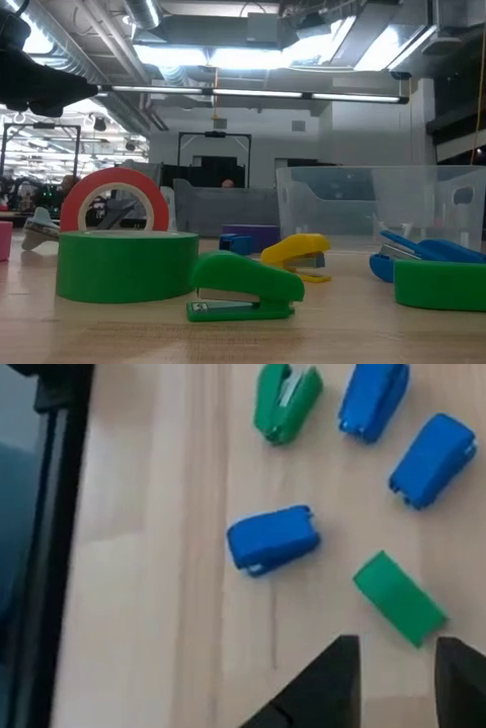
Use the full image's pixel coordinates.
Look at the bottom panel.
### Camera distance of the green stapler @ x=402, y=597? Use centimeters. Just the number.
20.2

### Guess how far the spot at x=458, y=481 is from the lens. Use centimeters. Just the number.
22.2

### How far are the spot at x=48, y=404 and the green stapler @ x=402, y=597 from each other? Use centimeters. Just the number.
24.7

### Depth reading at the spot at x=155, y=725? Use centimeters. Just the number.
25.5

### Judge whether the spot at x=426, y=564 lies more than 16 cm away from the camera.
yes

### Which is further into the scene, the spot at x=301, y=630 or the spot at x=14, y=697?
spot at x=14, y=697

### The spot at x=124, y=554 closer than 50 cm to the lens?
yes

